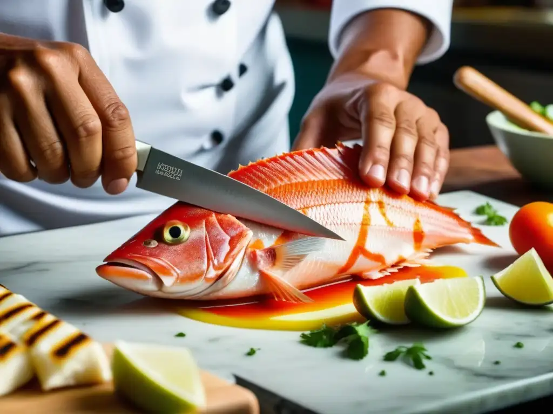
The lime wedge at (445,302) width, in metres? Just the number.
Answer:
0.035
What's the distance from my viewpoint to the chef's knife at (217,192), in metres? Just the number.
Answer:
0.900
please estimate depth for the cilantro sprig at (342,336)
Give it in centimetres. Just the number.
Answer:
83.0
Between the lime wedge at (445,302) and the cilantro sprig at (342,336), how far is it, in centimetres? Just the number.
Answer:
8.2
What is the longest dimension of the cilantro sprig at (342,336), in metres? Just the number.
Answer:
0.048
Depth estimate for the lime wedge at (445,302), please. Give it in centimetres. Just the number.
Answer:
85.3
